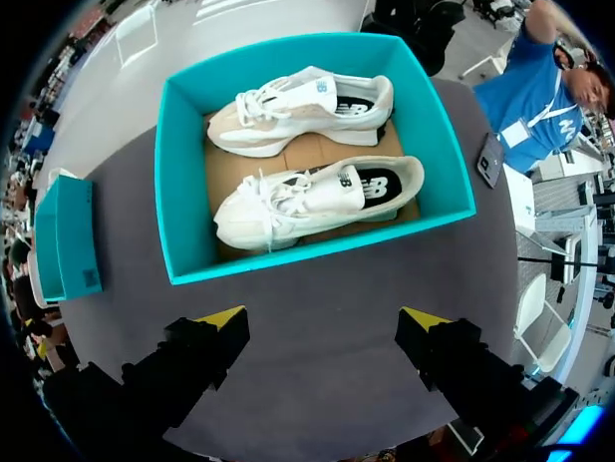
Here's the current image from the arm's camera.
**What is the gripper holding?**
Nothing

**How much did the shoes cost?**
I can't tell the price of the shoes from the photo.

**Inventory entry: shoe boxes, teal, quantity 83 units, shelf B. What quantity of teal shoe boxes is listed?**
83 units

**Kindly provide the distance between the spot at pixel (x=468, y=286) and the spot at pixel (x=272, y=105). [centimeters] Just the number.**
48.4

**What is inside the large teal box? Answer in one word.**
Shoes

